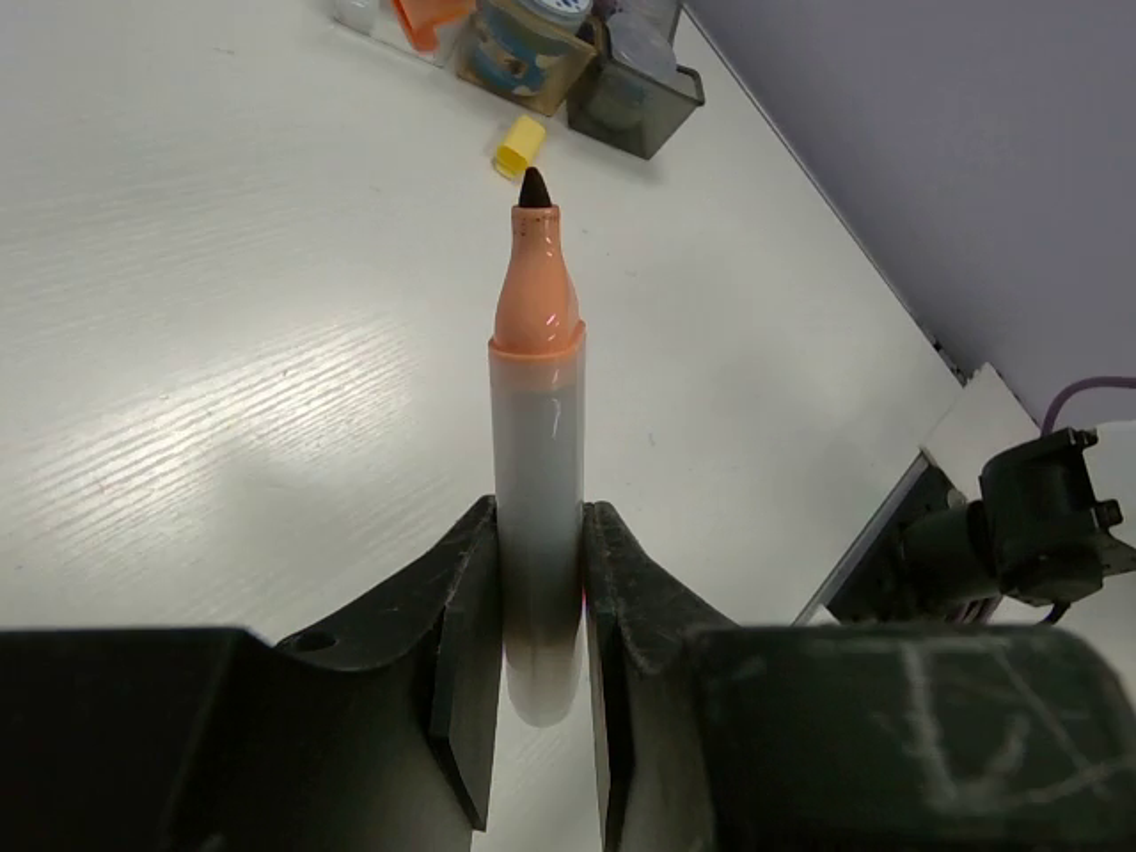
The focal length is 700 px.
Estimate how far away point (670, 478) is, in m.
0.41
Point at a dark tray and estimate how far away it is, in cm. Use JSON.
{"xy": [634, 98], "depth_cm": 47.7}
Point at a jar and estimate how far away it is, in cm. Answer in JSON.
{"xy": [528, 43], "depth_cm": 43.6}
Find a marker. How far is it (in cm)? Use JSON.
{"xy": [536, 446], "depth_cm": 10.7}
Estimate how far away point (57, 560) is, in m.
0.25
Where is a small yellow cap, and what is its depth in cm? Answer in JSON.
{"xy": [517, 146], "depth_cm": 43.7}
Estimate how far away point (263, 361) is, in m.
0.32
